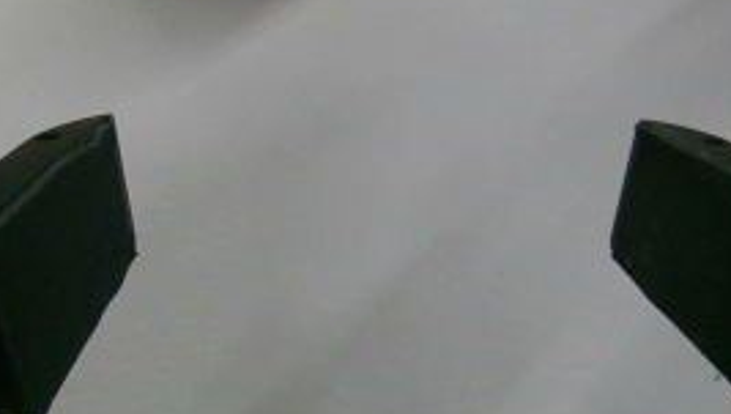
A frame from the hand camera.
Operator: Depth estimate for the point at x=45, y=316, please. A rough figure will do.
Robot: Around 0.07 m.
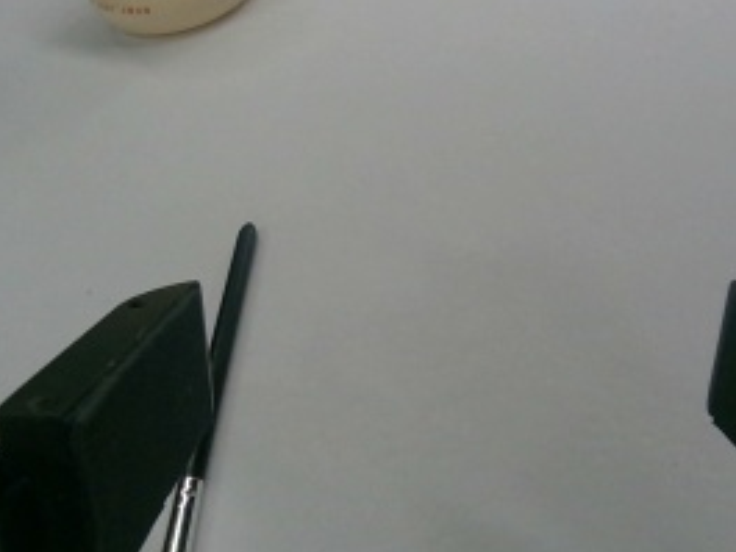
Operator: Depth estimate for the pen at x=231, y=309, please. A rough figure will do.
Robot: Around 0.22 m.
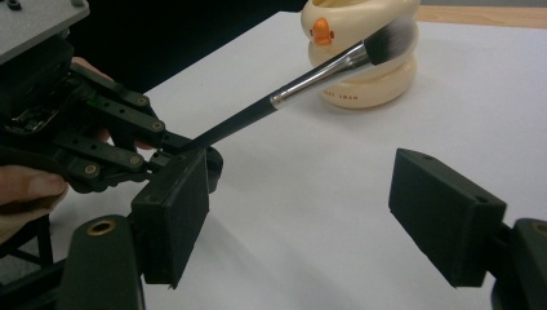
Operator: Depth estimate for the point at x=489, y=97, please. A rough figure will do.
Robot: Around 0.24 m.
